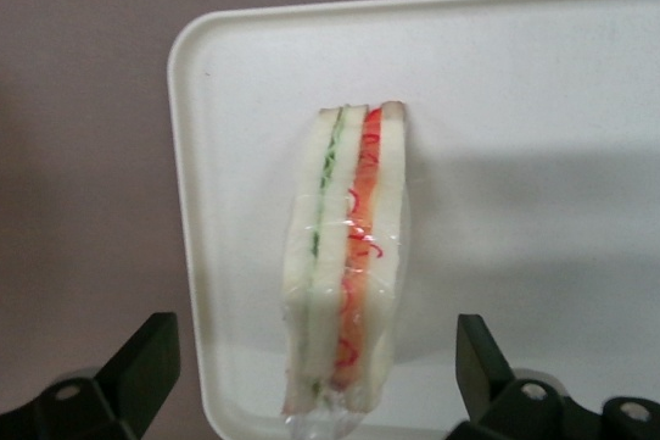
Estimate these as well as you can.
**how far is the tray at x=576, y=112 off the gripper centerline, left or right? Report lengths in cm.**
right 12.4

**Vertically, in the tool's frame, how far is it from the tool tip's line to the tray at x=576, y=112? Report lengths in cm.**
up 6.7

